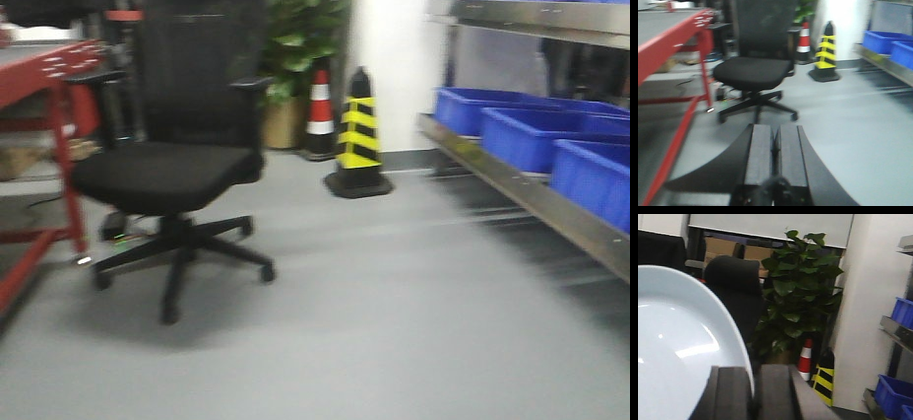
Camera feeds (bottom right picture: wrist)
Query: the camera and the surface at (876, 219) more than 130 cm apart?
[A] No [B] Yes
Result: [B] Yes
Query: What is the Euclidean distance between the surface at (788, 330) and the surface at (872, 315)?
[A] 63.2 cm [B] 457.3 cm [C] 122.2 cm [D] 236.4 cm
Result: [A] 63.2 cm
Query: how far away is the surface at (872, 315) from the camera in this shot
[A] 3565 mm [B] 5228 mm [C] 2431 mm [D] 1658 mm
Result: [C] 2431 mm
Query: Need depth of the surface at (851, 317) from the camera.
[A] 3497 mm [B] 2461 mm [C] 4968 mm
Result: [B] 2461 mm
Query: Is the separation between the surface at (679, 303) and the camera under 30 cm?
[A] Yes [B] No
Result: [A] Yes
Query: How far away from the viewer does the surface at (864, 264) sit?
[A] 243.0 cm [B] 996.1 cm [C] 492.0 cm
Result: [A] 243.0 cm
